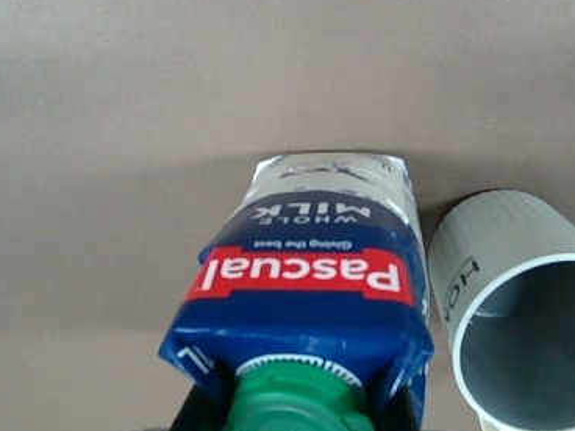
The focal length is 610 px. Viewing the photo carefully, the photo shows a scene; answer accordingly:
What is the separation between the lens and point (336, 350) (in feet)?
0.435

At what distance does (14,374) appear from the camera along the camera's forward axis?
0.367 metres

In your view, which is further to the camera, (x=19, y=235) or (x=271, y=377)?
(x=19, y=235)

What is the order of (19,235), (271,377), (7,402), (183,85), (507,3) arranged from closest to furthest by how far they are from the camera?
(271,377)
(507,3)
(183,85)
(19,235)
(7,402)

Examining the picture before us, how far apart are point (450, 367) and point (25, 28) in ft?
0.937

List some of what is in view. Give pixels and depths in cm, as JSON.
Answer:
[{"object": "blue gable-top milk carton", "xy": [302, 300], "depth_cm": 14.2}]

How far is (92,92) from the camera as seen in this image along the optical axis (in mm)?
309

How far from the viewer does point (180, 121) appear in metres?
0.309

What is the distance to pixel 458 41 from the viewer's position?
0.284m

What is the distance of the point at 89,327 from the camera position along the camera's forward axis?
35.2 cm

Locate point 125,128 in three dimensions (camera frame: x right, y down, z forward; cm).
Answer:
(-8.1, -4.4, 31.3)

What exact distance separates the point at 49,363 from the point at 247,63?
208 millimetres

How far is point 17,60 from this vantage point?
0.307 m

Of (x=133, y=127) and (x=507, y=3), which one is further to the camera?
(x=133, y=127)

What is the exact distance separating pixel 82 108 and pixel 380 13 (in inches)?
6.13

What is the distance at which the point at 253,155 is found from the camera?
0.311 metres

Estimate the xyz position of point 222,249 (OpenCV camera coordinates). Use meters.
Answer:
(-0.017, 0.009, 0.165)

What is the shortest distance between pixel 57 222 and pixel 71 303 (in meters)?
0.048
